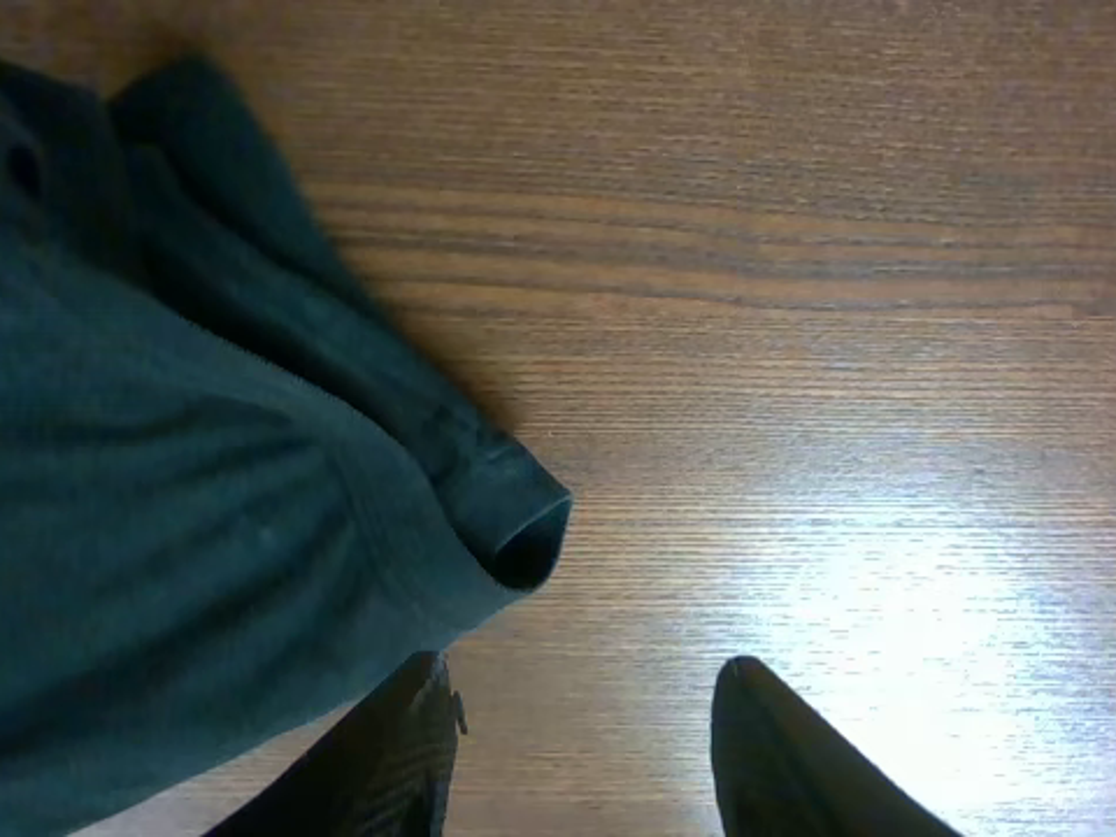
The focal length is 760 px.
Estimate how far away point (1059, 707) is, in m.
0.278
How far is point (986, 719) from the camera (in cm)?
27.7
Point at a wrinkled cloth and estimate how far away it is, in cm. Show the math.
Location: (194, 508)
Edge pixels: (206, 63), (206, 768)
Size in pixels = 768 - 63 = 705 px
Physical size ≈ 21.1 cm
Depth = focal length × physical size / size in pixels = 760 × 21.1 / 705 = 22.7 cm
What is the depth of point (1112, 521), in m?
0.263
